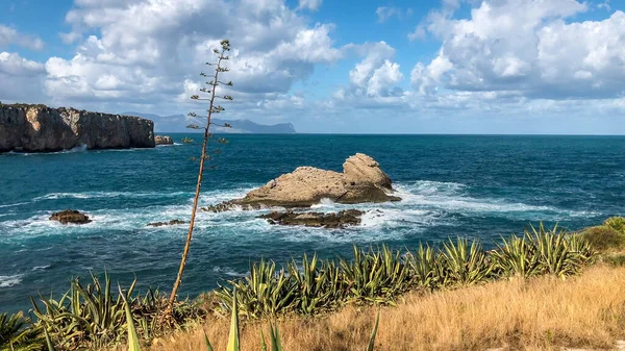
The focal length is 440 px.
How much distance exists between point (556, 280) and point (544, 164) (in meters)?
75.6

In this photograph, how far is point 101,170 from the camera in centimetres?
6525

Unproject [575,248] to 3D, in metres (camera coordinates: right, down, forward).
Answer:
(7.55, 2.09, 12.54)

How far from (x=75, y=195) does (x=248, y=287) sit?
40768 mm

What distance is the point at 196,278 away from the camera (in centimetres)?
2097

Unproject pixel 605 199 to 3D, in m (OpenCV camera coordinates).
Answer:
(27.45, 2.24, 40.91)

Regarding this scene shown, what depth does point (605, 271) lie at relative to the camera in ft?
33.7

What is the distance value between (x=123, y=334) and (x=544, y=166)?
77.1 metres

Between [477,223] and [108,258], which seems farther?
[477,223]

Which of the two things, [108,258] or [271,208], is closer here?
[108,258]

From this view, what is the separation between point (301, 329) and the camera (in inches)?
265

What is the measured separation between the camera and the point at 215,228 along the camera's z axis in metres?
30.2

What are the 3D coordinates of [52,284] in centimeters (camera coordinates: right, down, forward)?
(-1186, 499, 1994)

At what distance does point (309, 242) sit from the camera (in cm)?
2672

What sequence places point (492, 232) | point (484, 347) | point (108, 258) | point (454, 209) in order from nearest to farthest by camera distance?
1. point (484, 347)
2. point (108, 258)
3. point (492, 232)
4. point (454, 209)

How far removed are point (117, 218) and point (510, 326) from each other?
32.4 m

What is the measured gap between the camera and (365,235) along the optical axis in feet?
91.6

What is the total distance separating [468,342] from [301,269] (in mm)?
15138

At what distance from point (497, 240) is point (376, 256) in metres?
18.9

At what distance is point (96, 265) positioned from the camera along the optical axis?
22547 mm

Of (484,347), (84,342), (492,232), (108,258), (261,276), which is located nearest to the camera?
(484,347)

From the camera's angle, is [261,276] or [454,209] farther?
[454,209]

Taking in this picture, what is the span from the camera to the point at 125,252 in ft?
81.5
